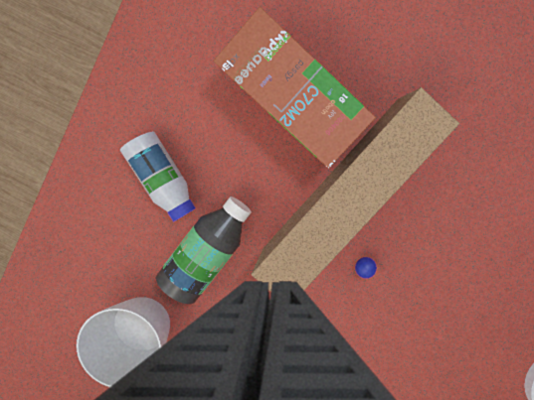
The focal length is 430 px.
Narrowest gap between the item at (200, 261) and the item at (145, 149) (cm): 1 centimetre
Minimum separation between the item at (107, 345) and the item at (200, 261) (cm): 3 centimetres
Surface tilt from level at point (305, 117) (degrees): 0 degrees
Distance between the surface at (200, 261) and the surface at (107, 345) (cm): 17 centimetres
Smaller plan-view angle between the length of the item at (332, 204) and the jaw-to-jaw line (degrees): 48 degrees
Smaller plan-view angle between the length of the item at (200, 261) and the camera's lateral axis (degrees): 53 degrees
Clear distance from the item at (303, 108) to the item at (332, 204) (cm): 1 centimetre
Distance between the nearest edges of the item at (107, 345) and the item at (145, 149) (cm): 10 centimetres
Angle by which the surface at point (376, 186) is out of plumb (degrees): 90 degrees
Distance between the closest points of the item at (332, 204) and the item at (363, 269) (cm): 5 centimetres
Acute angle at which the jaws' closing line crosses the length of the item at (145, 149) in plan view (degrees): 59 degrees
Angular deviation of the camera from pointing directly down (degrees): 10 degrees
